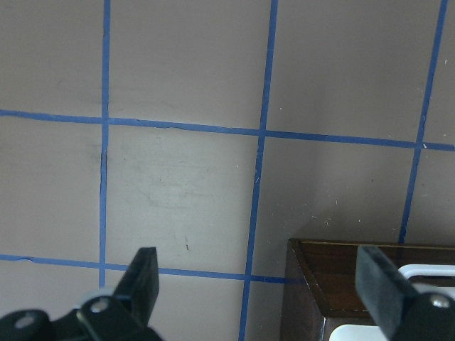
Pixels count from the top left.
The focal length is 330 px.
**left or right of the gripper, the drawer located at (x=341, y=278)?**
Right

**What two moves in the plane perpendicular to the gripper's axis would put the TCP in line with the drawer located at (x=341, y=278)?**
11.5 centimetres to the right; 14.2 centimetres down

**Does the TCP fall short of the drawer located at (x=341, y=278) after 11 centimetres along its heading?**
Yep

